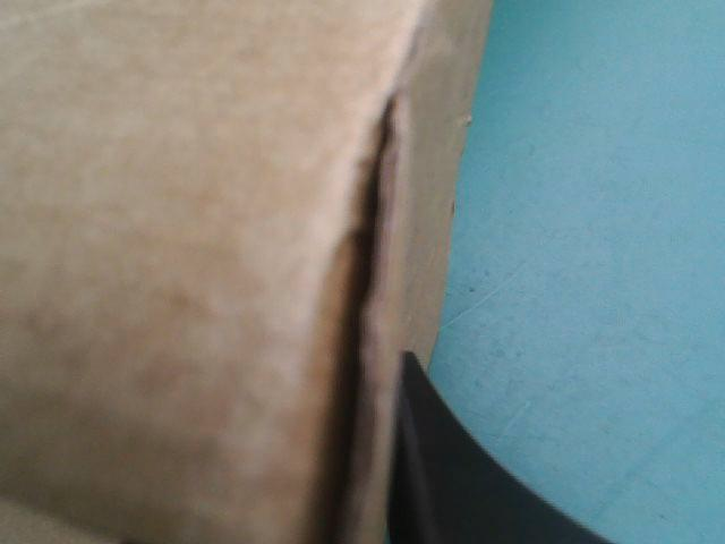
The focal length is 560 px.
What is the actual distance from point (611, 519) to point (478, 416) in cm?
5.5

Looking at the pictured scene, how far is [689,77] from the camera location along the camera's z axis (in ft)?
0.82

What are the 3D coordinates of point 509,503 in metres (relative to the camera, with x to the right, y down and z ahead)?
(0.018, 0.031, 0.068)

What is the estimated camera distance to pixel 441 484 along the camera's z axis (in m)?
0.07

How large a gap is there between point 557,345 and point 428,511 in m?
0.17

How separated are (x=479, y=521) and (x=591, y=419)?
0.17 meters

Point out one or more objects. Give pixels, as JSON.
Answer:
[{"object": "doubled wall", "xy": [204, 248]}]

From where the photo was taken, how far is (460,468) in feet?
0.25

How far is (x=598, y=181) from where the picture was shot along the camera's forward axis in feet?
0.78

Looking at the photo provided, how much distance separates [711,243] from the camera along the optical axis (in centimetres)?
22.5

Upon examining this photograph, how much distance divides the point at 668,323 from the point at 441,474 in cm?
17.8

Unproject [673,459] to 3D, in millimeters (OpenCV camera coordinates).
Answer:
(111, 76, 202)

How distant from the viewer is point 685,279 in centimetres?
22.1

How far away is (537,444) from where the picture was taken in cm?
20.8

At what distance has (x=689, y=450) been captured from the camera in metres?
0.20
